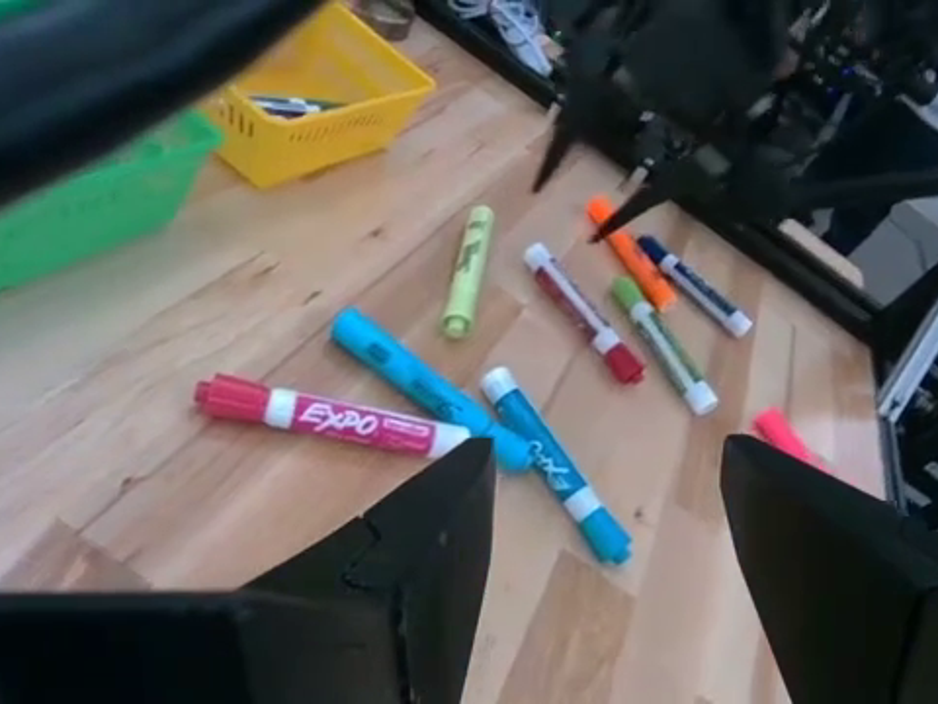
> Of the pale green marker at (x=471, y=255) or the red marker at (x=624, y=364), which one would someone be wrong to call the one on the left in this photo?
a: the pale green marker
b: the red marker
b
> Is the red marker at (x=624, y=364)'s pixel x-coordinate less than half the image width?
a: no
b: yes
a
